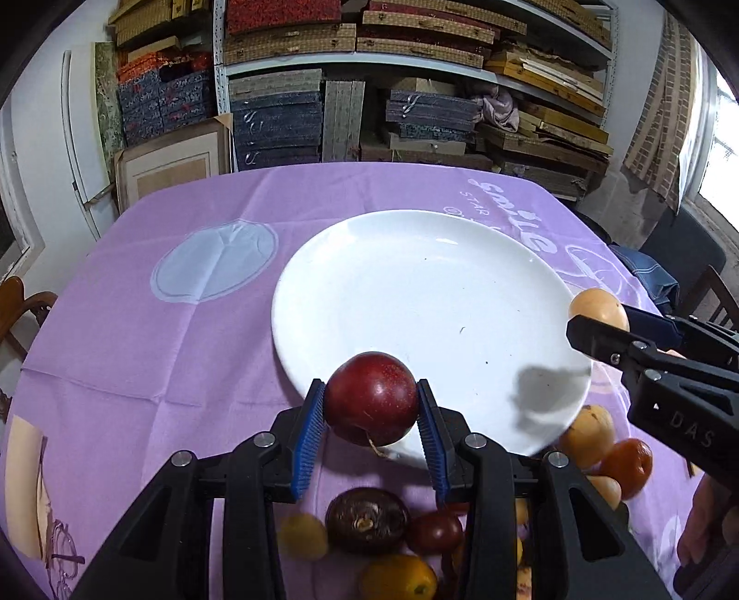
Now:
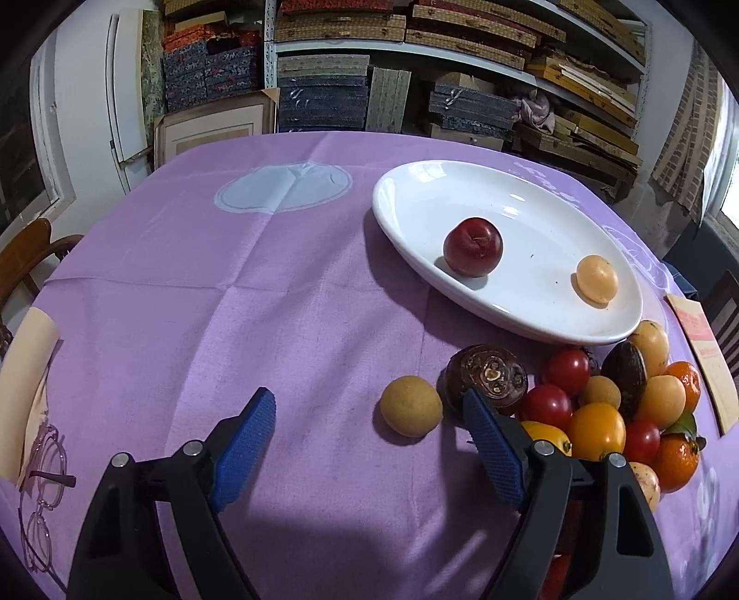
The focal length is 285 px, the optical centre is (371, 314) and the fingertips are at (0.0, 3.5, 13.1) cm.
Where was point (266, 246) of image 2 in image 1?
[190, 348]
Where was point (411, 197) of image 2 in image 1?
[317, 281]
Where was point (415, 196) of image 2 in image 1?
[325, 277]
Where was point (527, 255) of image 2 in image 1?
[458, 327]
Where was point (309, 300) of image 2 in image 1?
[221, 422]
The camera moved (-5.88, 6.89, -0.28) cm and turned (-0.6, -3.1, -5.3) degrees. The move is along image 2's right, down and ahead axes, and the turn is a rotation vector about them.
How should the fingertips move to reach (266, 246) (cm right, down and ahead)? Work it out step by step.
Same point in image 1: (190, 348)
Lens distortion: too large to triangulate
Estimated depth ≈ 21.4 cm
Right of the camera ≈ -8.5 cm
Down from the camera ≈ -5.5 cm
Offset = (right, down, depth) - fingertips = (-8.5, -5.5, 21.4) - (0.0, 3.5, 13.1) = (-8.5, -9.0, 8.3) cm
Between the fingers? no
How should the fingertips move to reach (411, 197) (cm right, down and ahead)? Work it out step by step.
Same point in image 1: (317, 281)
Lens distortion: too large to triangulate
Estimated depth ≈ 24.5 cm
Right of the camera ≈ 3.7 cm
Down from the camera ≈ -10.8 cm
Offset = (right, down, depth) - fingertips = (3.7, -10.8, 24.5) - (0.0, 3.5, 13.1) = (3.7, -14.3, 11.4) cm
Between the fingers? no
